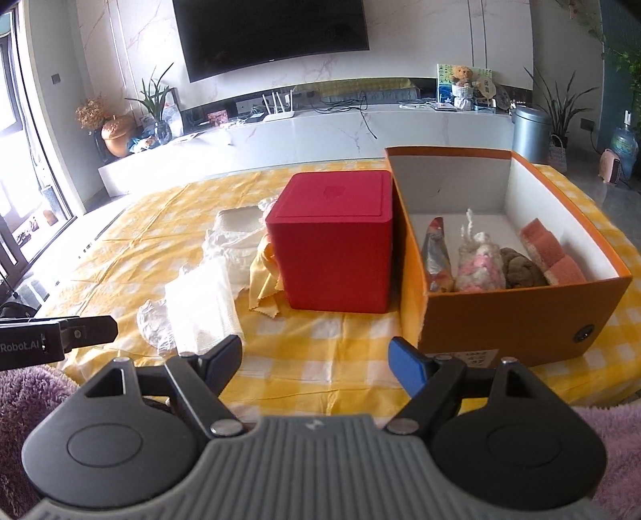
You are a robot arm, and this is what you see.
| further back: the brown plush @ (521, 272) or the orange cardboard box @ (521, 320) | brown plush |
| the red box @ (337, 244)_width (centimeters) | 11.6 |
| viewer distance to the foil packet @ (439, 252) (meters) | 0.270 |
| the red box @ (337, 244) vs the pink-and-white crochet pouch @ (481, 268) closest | pink-and-white crochet pouch |
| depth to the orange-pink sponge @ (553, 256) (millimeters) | 227 |
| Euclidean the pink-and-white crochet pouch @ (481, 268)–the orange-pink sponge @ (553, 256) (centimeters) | 9.7 |
